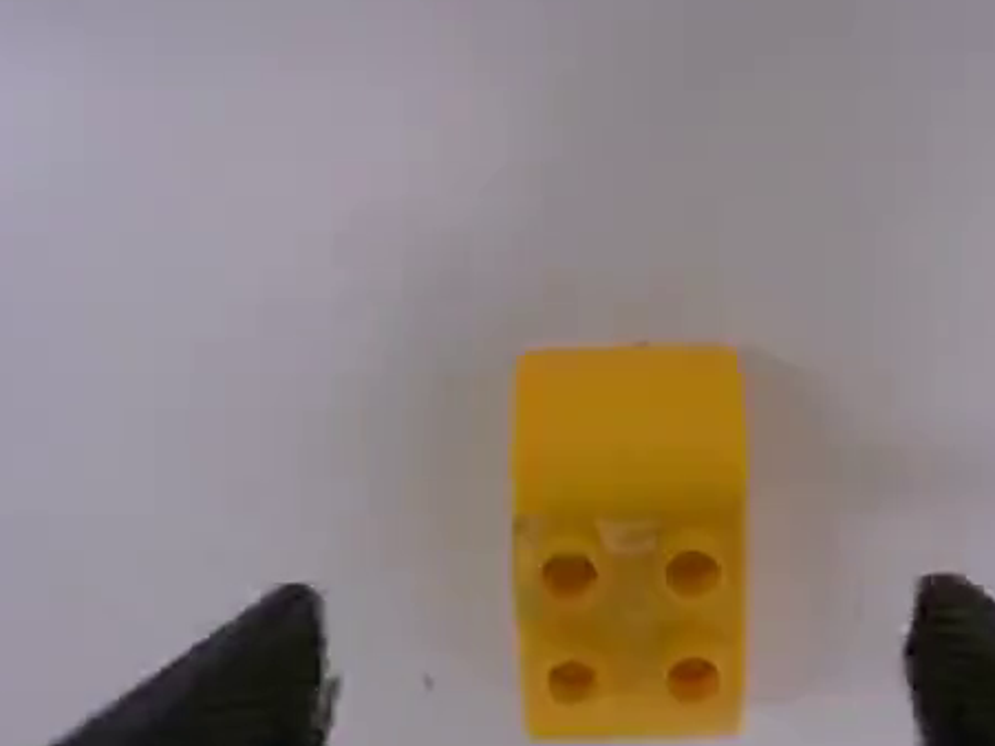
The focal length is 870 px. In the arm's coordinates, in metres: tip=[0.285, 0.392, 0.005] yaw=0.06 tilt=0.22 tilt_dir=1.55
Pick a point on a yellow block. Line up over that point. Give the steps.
Yellow block: pixel (629, 435)
Where the gripper would land: (620, 571)
Error right in the picture ≈ 0.002 m
Error up in the picture ≈ 0.017 m
Picture right, in the arm's axes = (cos(yaw), sin(yaw)) = (cos(0.06), sin(0.06)) = (0.998, 0.060)
Picture up, in the arm's axes = (-sin(yaw), cos(yaw)) = (-0.060, 0.998)
Move = error right · picture right + error up · picture up = 0.002 · (0.998, 0.060) + 0.017 · (-0.060, 0.998) = (0.001, 0.017) m
Goal = tip + move = (0.285, 0.392) + (0.001, 0.017) = (0.286, 0.409) m
Distance to move = √(0.001² + 0.017²) = 0.017 m
Lined up already (within 0.02 m)? 0.017 < 0.02, so yes
